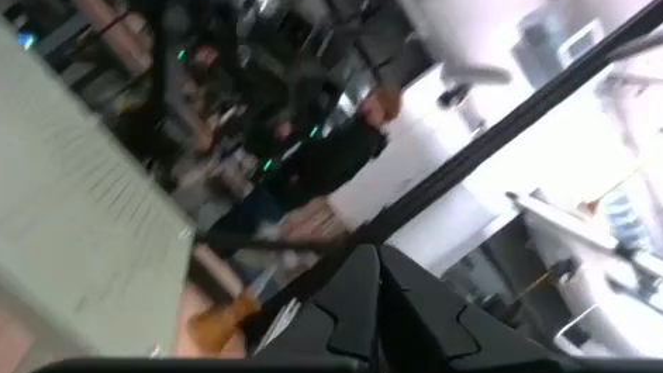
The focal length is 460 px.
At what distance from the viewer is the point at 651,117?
2250 millimetres

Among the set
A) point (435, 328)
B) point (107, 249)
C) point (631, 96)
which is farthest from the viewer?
point (631, 96)

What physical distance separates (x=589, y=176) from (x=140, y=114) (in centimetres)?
279.7

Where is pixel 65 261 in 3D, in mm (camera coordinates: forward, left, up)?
(216, 126, -35)

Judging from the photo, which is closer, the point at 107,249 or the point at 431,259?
the point at 107,249

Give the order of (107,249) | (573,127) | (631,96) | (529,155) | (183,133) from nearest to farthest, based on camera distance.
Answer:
(107,249)
(183,133)
(631,96)
(573,127)
(529,155)

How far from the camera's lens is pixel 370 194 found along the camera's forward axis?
360.2 cm

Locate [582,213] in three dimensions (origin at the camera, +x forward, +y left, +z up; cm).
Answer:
(264.2, -147.1, -15.7)

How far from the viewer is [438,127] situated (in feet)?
11.99

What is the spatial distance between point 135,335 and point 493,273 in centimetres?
378.5

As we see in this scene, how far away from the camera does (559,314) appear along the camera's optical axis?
374.9 cm

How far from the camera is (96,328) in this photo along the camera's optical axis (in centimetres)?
20.4

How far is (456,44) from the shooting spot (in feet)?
11.41

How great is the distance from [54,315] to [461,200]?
352.1 centimetres

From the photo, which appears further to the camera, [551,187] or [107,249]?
[551,187]

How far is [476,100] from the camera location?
11.887ft

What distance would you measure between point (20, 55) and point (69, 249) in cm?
19.4

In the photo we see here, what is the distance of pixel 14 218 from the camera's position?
0.672ft

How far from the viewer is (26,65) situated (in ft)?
1.08

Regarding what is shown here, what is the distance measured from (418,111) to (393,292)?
12.096ft

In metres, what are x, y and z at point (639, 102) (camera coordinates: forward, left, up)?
(2.266, -1.558, 0.427)

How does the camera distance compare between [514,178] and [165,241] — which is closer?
[165,241]

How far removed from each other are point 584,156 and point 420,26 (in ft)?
5.36
